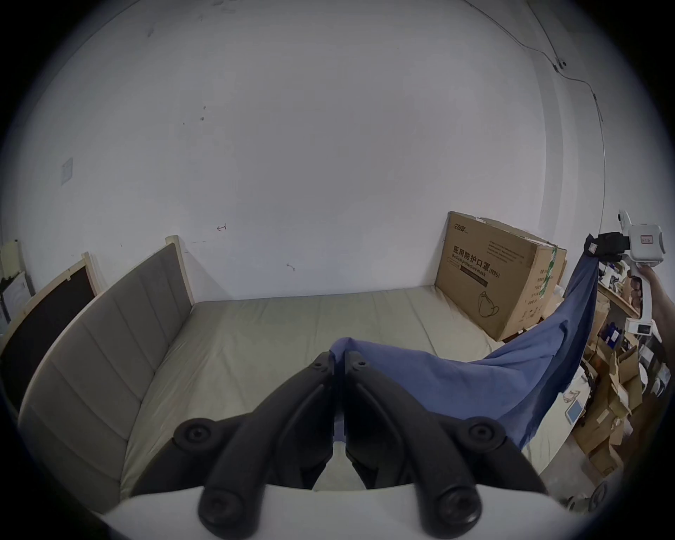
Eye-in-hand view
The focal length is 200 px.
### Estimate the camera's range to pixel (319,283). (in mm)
1073 millimetres

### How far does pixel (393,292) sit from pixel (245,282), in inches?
32.7 inches

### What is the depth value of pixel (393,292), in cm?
114.5 centimetres

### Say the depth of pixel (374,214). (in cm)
97.8 centimetres

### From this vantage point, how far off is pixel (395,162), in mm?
879 millimetres

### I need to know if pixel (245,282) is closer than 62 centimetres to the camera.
No

